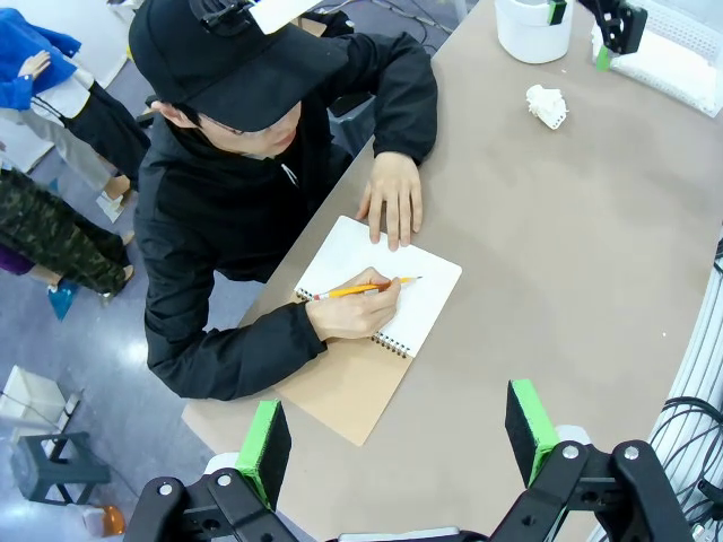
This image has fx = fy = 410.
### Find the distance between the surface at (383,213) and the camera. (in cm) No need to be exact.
Roughly 61 cm.

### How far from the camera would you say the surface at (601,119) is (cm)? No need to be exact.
Roughly 57 cm.

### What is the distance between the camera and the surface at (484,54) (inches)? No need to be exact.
Roughly 26 in.

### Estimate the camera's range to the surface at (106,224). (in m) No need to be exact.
Roughly 2.09 m.

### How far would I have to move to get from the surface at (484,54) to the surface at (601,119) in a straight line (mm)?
Roughly 253 mm.

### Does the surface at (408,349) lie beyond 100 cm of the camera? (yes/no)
No.

